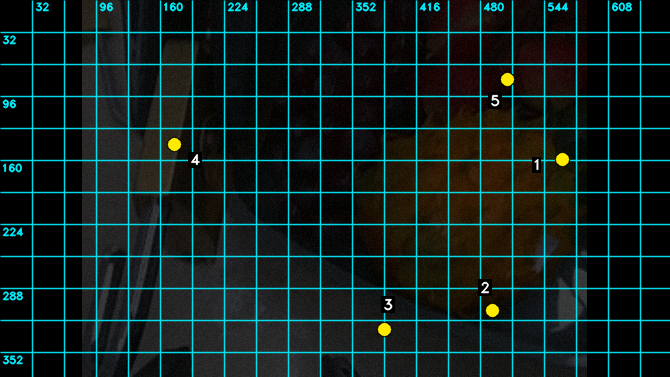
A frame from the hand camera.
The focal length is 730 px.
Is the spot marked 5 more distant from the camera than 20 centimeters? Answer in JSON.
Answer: {"result": true}
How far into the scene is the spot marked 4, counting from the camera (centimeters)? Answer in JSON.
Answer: {"result_cm": 12.7}
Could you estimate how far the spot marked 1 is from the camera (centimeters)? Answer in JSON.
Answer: {"result_cm": 35.9}
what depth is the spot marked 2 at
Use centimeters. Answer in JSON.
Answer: {"result_cm": 36.7}
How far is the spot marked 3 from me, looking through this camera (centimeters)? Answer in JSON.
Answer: {"result_cm": 41.0}
